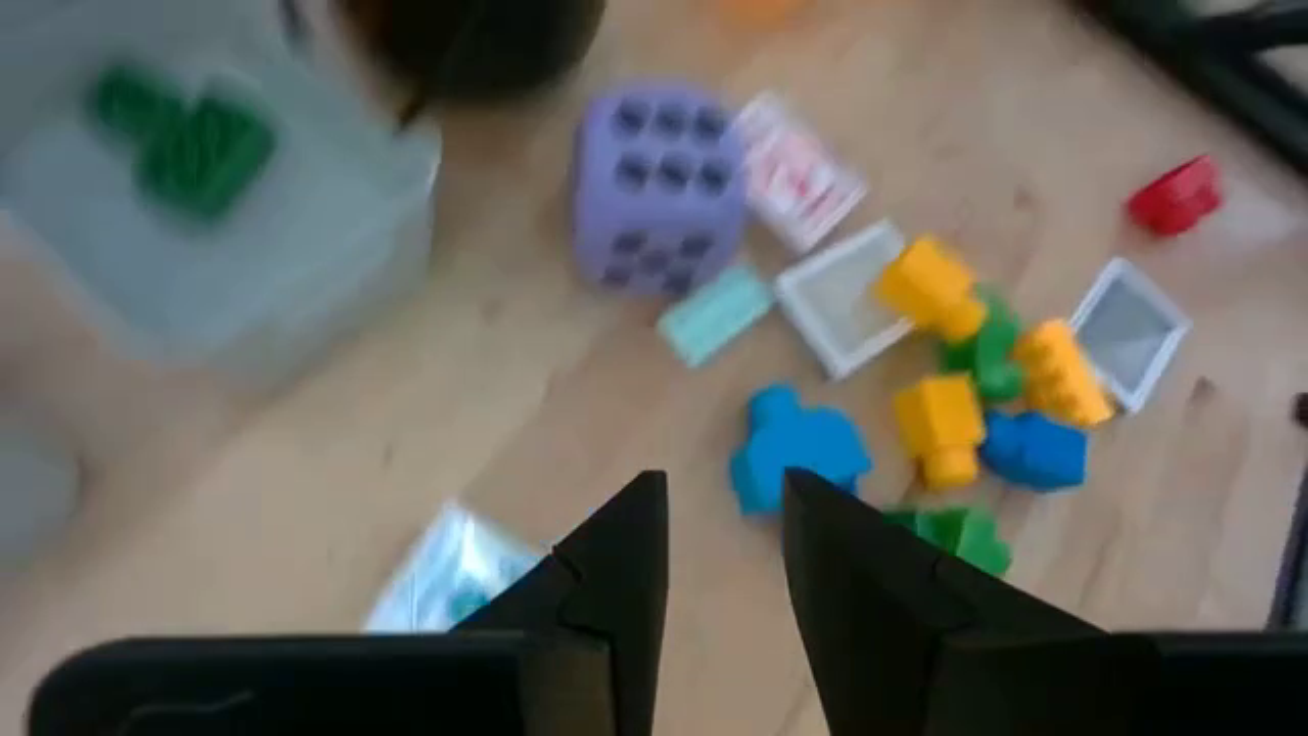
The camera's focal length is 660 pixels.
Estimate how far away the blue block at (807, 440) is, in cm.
33.7
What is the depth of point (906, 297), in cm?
36.8
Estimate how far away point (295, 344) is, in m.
0.289
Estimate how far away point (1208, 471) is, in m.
0.423
